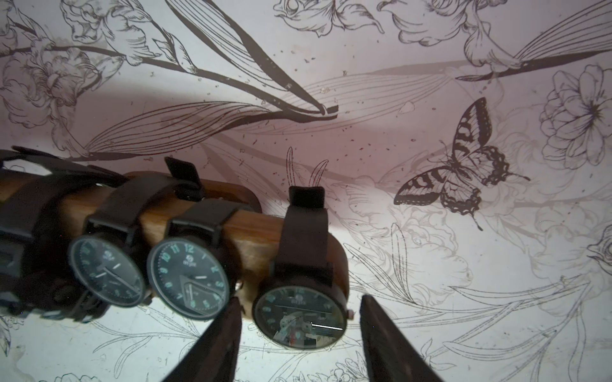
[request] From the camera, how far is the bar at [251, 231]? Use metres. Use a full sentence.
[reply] From the viewpoint of this photo, the bar at [251, 231] is 0.093 m away.
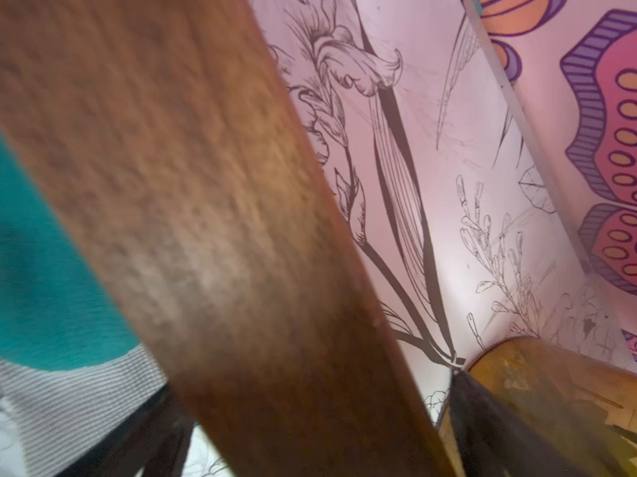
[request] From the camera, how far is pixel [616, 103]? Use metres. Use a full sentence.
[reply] From the viewpoint of this photo, pixel [616, 103] is 0.161 m away.
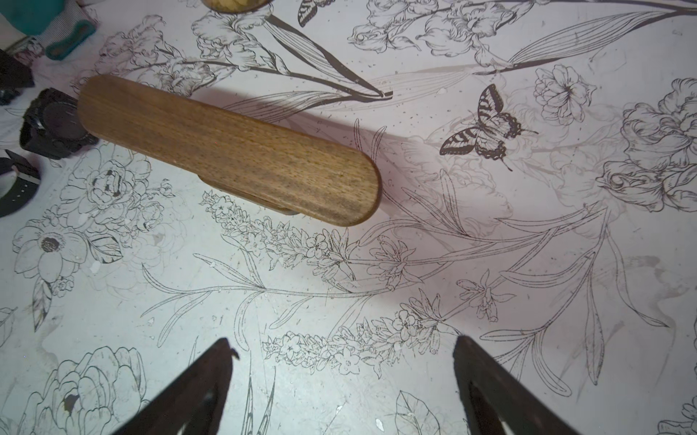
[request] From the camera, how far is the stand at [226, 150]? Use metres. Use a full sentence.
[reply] From the viewpoint of this photo, the stand at [226, 150] is 0.174 m away.
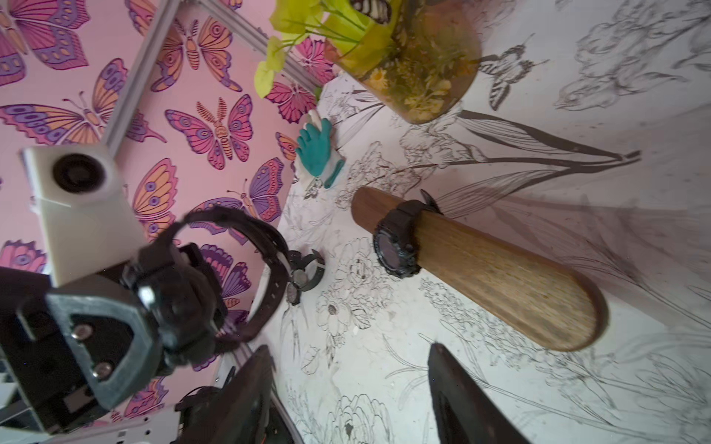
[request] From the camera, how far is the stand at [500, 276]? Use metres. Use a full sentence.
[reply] From the viewpoint of this photo, the stand at [500, 276] is 0.183 m away.
